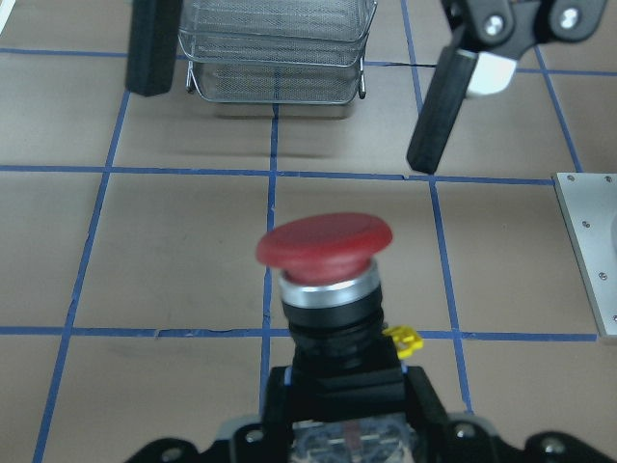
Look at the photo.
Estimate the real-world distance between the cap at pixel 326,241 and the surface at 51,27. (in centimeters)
Approximately 87.3 centimeters
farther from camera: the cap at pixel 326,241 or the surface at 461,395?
The surface at 461,395
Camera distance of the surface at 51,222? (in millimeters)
Approximately 599 millimeters
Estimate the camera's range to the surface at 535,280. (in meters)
Approximately 0.602 meters
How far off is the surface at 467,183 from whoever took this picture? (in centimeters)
Approximately 67.0 centimeters
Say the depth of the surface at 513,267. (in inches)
Approximately 24.0 inches
